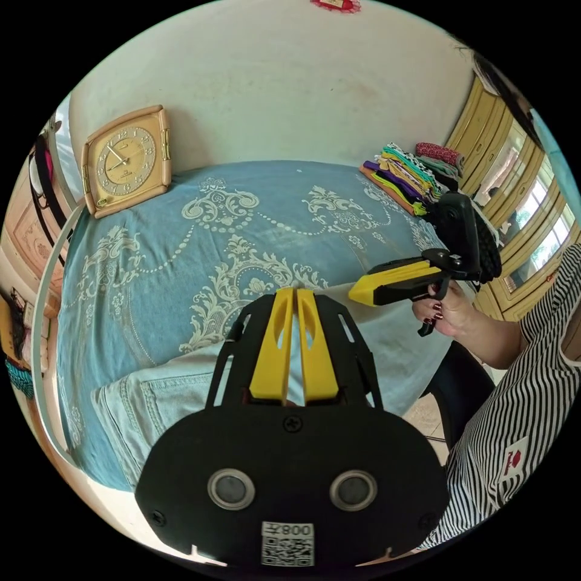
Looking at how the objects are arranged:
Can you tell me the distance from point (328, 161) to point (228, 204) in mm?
928

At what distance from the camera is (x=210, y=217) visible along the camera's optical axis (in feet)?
1.870

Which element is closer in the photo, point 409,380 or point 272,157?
point 409,380

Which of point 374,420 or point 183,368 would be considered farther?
point 183,368

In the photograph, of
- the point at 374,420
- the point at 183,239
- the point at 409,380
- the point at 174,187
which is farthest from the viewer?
the point at 174,187

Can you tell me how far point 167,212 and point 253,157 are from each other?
0.653 m

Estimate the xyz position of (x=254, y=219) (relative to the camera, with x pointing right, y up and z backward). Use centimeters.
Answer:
(-15.2, 28.0, -59.7)

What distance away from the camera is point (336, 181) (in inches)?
35.17

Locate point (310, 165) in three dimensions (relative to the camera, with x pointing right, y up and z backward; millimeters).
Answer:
(106, 856, -940)

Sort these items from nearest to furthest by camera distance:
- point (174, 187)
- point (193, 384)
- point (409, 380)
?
point (193, 384) → point (409, 380) → point (174, 187)

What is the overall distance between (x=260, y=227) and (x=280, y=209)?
0.148m

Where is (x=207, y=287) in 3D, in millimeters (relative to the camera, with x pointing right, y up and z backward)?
(-243, 18, -439)

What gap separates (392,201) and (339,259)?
32.40 inches

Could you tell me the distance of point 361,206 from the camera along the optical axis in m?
0.803

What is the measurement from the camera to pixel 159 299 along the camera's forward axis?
39.2 cm

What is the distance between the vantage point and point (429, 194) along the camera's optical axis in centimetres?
78.3

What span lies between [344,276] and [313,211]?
0.344 metres

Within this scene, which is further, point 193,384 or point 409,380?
point 409,380

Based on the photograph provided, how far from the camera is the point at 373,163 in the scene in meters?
0.969

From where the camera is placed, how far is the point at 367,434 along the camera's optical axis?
0.042 meters

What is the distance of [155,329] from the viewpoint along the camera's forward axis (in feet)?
1.158

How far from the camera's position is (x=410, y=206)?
887mm

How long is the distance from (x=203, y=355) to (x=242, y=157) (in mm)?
1100
